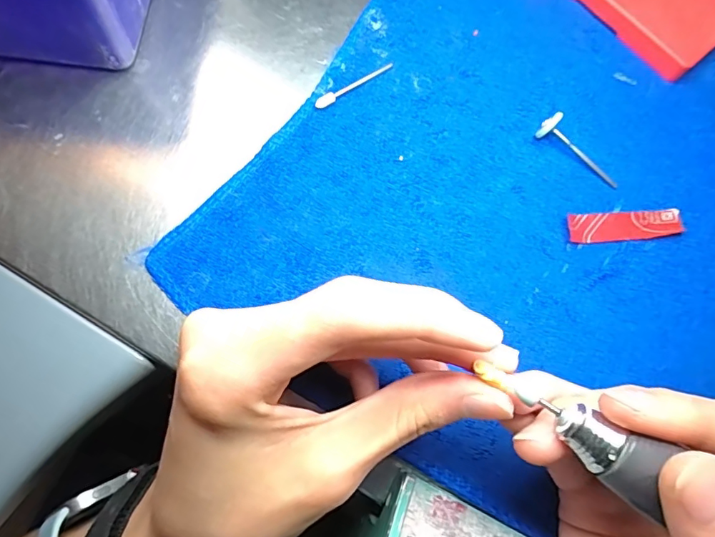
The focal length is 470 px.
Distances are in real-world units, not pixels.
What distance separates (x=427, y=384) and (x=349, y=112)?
0.148 m

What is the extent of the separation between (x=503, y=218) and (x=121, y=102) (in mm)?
200

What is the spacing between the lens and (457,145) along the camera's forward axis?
24.3 centimetres

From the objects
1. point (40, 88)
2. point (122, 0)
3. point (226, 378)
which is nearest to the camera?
point (226, 378)

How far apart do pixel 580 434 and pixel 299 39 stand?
0.738 ft

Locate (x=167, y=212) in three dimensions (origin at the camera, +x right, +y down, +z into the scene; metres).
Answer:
(-0.092, -0.027, 0.223)

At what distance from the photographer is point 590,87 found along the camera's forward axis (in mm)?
259

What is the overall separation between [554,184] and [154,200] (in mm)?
197

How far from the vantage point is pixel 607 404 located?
14.0cm

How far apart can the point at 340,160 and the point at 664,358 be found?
176 mm

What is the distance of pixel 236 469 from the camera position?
0.487 feet

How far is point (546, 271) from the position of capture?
0.231 metres

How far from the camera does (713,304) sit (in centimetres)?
23.4

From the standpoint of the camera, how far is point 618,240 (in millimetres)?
237

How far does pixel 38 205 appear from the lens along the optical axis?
0.218m

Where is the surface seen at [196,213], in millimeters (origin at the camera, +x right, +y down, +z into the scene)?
(-77, -27, 222)

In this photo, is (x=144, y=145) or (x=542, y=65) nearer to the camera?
(x=144, y=145)

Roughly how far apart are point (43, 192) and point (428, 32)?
0.701 feet

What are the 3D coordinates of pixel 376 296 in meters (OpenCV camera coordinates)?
(0.005, 0.008, 0.132)

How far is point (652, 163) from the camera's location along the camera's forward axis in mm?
251

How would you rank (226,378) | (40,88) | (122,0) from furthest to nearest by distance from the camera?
1. (40,88)
2. (122,0)
3. (226,378)

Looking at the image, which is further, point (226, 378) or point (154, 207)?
point (154, 207)
